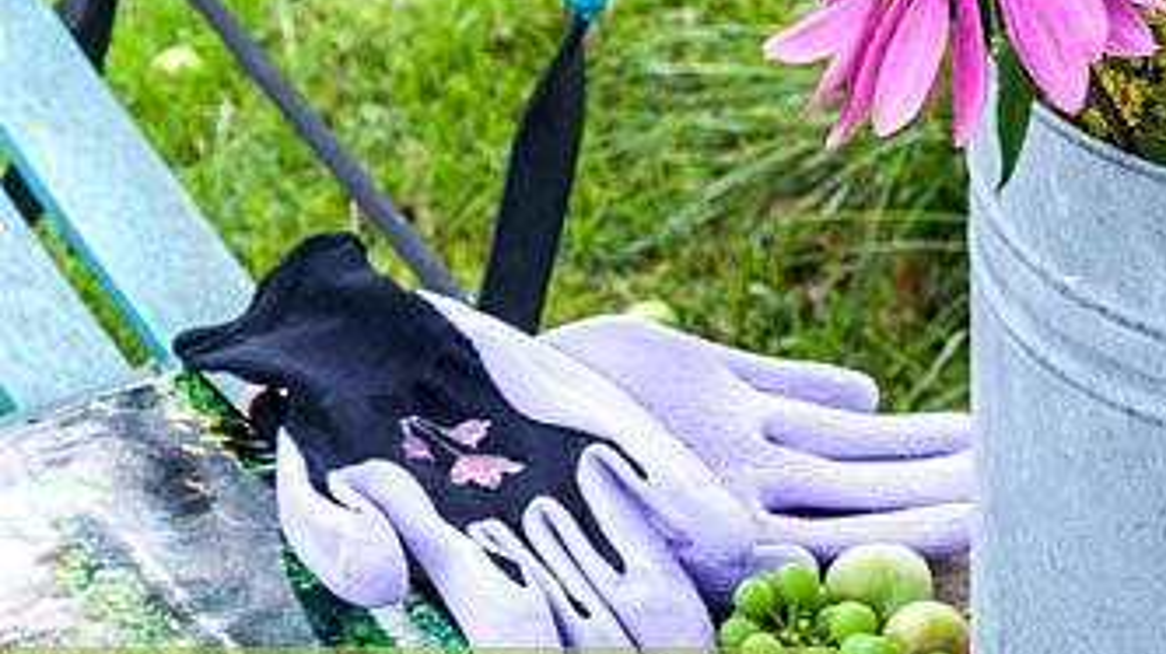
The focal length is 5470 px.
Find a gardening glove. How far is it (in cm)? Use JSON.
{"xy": [470, 466], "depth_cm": 138.5}
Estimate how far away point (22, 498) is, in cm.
138.4
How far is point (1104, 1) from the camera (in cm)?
109.0
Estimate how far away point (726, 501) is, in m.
1.375
